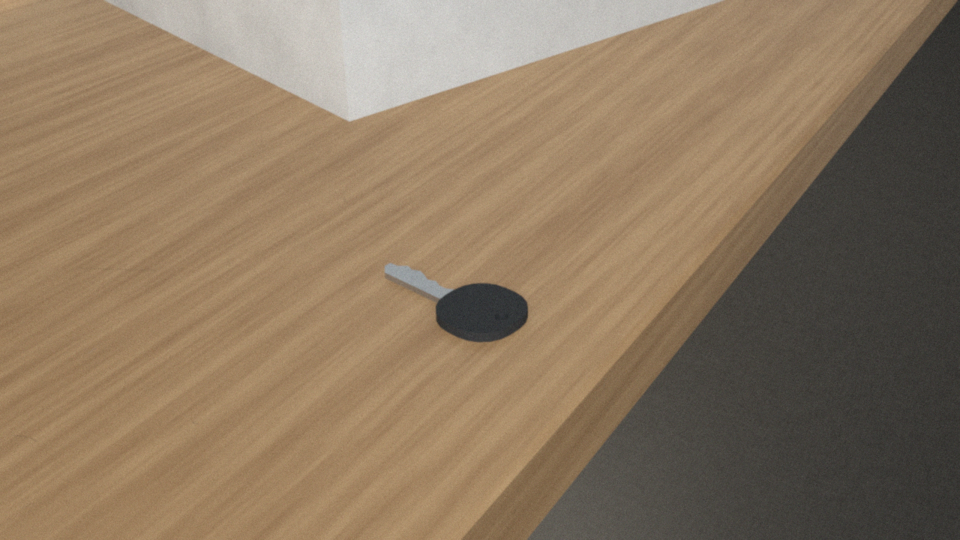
Query: Depth order question: does the key located at (467, 305) come after the spot at (614, 432) going away from the camera? Write 1 for yes and 0 for no.
Result: 0
Query: Of the spot at (535, 2) and the spot at (728, 506), which sits deeper in the scene?
Result: The spot at (728, 506).
Query: How far apart, point to point, are the key located at (467, 305) and the spot at (154, 5)? Roughly is fine. Don't use digits.
Result: Thirty-three centimetres.
Query: How far do you reckon the spot at (728, 506) is from the spot at (535, 2)? Roughly is fine. Don't use digits.
Result: Ninety centimetres.
Query: What's the distance from my viewpoint to the spot at (463, 330)? Roughly is fine. Don't use digits.
Result: Thirty centimetres.
Query: Camera-to-spot at (154, 5) range? Roughly is fine. Don't use digits.
Result: Fifty-five centimetres.
Query: What's the camera's distance to the spot at (204, 2)? Roughly is fine. Don't use digits.
Result: Fifty-one centimetres.
Query: Looking at this photo, what's the depth of the spot at (464, 283)? Roughly is fine. Don't use digits.
Result: Thirty-three centimetres.
